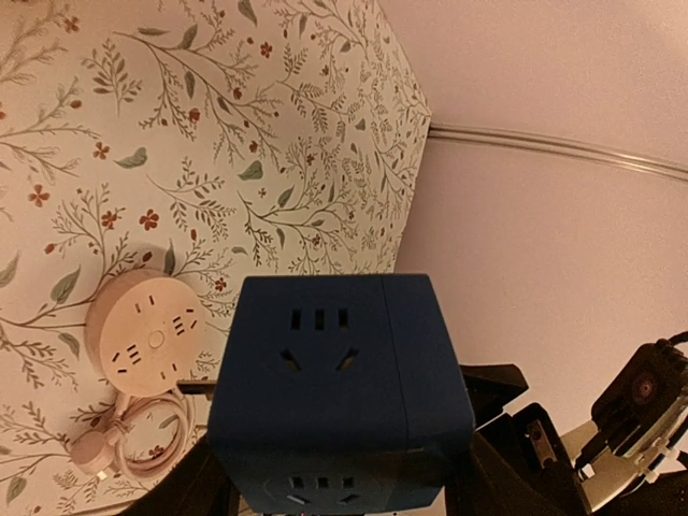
The spot at (607, 68) has a depth from the camera of 43.0 cm.
In the real scene, the spot at (406, 357) and the spot at (500, 23) are separated by 56.2 cm, point to point.
Between the spot at (500, 23) and the spot at (559, 468), the one lying at greater depth is the spot at (500, 23).
Measured from the camera, the spot at (96, 127) is 20.3 cm away.
From the viewpoint of this photo, the spot at (148, 135) is 24.2 cm away.
Measured in 3D, the distance from the spot at (148, 135) to the spot at (559, 468) is 33.6 cm.
Out of the spot at (406, 357) and the spot at (86, 227), the one further from the camera is the spot at (86, 227).
